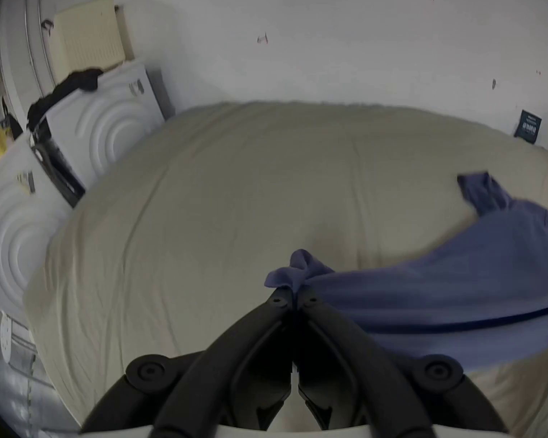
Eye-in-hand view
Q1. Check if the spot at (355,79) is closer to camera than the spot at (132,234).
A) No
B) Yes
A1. A

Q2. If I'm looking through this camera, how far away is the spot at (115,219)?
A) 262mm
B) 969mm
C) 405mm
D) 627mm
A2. C

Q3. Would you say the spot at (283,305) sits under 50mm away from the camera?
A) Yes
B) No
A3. B

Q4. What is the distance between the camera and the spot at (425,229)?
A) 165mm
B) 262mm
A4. B

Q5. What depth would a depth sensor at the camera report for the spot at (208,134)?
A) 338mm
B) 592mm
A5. B

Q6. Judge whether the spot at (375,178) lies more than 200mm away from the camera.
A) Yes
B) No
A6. A

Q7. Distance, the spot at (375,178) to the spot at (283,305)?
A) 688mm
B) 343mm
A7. B

